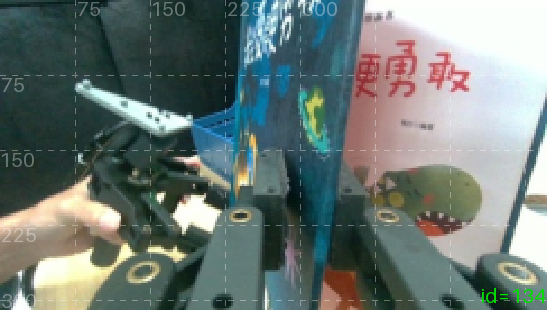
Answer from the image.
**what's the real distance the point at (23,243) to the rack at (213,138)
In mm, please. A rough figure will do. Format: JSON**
{"answer_mm": 289}

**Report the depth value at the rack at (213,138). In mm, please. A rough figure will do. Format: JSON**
{"answer_mm": 484}

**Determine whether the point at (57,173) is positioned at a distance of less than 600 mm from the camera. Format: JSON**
{"answer": false}

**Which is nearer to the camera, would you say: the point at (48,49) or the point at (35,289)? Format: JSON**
{"answer": "point at (35,289)"}

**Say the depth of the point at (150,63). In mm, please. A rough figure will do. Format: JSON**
{"answer_mm": 1191}

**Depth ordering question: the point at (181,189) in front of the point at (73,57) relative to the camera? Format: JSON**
{"answer": true}

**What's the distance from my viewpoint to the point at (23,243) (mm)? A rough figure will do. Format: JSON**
{"answer_mm": 237}

